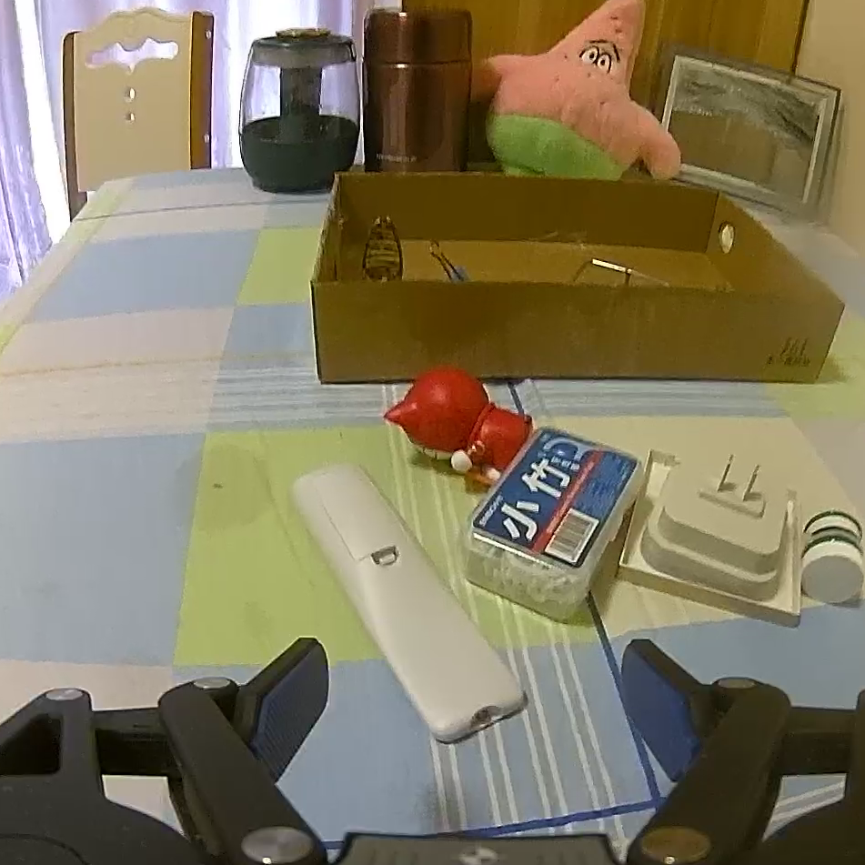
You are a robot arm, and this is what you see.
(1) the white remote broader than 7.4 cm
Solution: nope
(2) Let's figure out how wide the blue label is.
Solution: 4.7 cm
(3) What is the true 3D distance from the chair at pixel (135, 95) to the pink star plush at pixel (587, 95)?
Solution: 98.6 cm
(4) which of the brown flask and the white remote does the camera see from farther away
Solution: the brown flask
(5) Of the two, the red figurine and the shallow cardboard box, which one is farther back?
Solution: the shallow cardboard box
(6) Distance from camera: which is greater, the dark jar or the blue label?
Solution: the dark jar
